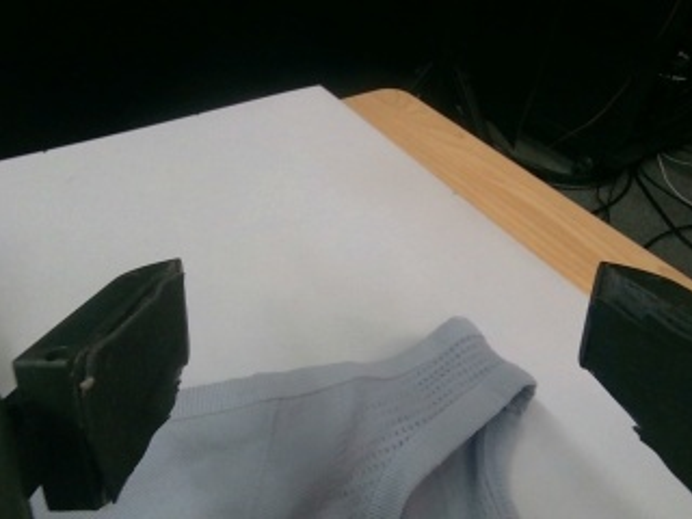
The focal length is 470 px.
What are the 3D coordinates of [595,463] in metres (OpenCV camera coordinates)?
(0.110, 0.090, 0.208)

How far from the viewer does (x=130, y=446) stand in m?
0.071

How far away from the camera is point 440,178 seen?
389mm

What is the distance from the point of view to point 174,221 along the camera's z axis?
0.309 metres

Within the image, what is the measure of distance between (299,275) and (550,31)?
131.3cm

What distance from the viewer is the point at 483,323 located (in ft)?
0.857

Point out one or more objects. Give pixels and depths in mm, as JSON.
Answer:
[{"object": "ribbed strap", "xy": [453, 379], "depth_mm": 211}]

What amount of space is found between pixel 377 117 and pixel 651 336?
407 mm

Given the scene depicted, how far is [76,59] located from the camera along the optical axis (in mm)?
541

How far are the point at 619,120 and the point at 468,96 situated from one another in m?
0.419

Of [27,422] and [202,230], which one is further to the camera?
[202,230]

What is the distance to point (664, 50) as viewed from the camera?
1.205 meters

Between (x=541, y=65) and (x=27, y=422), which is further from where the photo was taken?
(x=541, y=65)

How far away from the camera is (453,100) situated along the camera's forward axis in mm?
1371

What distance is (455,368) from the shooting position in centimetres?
21.6

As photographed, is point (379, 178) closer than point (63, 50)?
Yes

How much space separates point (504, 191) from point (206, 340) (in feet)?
0.861

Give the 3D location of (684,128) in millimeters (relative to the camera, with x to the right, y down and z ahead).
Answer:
(1132, -438, 1586)
